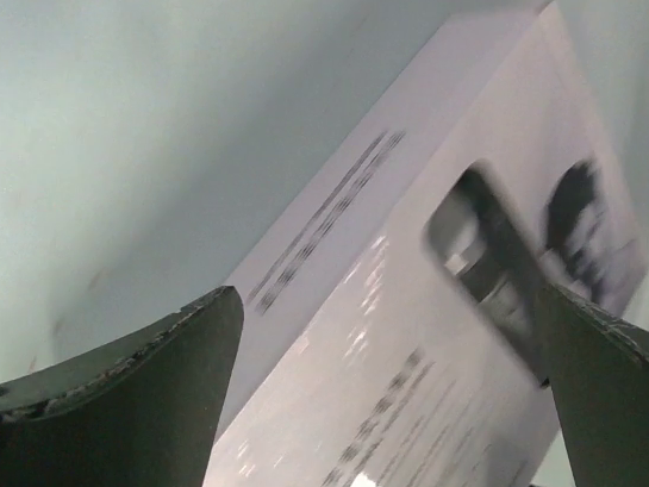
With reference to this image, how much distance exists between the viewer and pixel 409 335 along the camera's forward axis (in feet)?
0.682

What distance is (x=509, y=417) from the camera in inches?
10.44

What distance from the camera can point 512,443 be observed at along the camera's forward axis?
0.899 feet

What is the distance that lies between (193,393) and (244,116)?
0.129 m

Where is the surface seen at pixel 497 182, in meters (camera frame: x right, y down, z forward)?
(0.076, -0.027, 0.216)

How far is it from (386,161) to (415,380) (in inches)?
3.68

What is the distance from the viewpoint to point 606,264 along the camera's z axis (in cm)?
28.9

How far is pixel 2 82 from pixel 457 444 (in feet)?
0.765

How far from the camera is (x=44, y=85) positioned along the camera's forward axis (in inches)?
6.97

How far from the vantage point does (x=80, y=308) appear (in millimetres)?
199

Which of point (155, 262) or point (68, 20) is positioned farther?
point (155, 262)

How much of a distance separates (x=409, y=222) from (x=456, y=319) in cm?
5.7

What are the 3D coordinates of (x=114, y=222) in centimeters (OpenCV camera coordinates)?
(-7.6, -0.8, 19.9)

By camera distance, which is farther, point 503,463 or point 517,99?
point 503,463

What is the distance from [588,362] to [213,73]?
0.168m

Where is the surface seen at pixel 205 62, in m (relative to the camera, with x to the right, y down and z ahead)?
(-0.045, -0.069, 0.202)

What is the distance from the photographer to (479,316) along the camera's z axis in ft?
0.762

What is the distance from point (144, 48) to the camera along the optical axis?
190 millimetres

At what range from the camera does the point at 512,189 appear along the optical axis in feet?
0.733

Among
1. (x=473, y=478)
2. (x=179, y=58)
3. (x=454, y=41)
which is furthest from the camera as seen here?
(x=473, y=478)

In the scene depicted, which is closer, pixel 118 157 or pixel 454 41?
pixel 118 157

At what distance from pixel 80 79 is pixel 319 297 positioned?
10.9 centimetres

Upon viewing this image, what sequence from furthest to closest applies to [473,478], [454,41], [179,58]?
[473,478], [454,41], [179,58]
